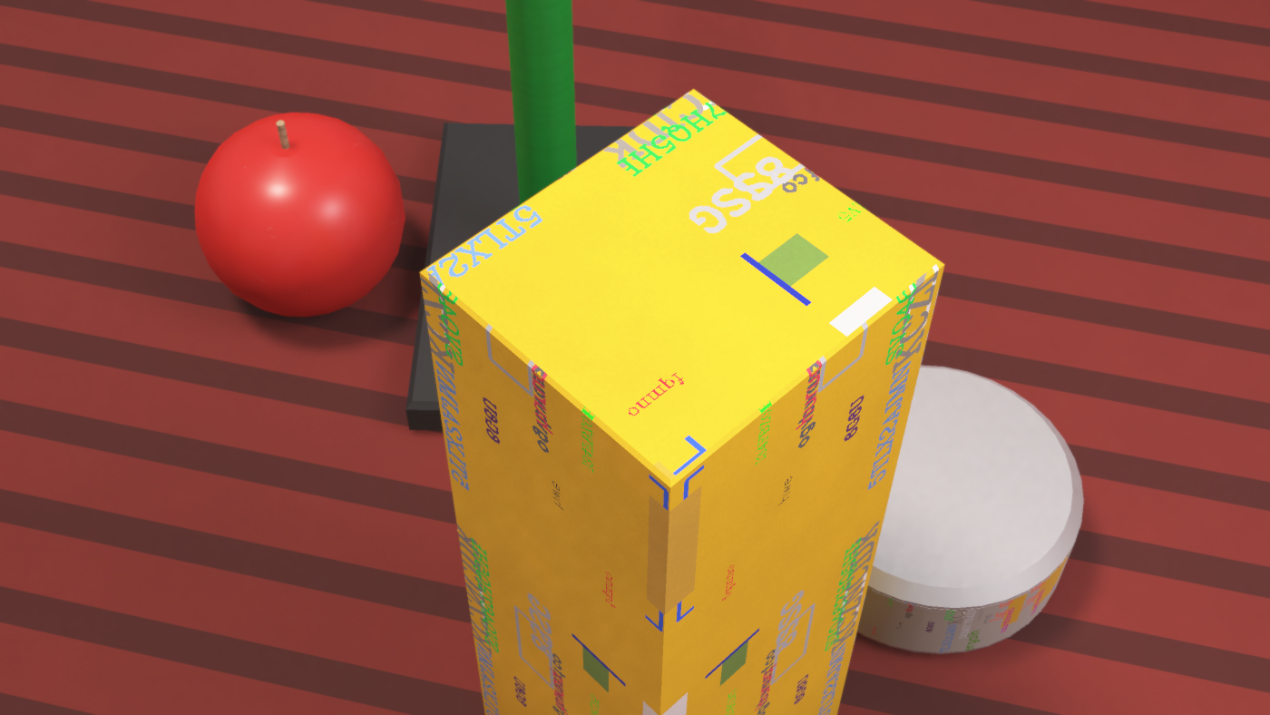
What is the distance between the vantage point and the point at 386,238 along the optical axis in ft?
1.71

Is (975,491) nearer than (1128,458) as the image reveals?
Yes

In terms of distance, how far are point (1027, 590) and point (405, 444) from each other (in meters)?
0.20

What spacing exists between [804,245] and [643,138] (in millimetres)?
42

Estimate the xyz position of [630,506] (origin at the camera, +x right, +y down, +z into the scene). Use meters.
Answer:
(-0.001, 0.027, 0.290)

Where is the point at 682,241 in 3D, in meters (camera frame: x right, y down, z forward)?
(0.009, -0.022, 0.306)

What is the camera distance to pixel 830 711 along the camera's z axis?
1.468 feet

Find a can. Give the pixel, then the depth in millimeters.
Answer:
(971, 519), 459 millimeters

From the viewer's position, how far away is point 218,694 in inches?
18.18

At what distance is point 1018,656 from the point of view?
47.1 centimetres

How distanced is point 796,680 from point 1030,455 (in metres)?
0.12

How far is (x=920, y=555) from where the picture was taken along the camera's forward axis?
0.45 meters

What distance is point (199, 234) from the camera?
52.2 centimetres

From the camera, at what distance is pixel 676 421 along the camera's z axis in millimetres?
280

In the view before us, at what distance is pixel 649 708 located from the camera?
344 mm

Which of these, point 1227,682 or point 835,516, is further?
point 1227,682

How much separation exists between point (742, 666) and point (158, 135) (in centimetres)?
34.8

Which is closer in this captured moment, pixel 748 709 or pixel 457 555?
pixel 748 709
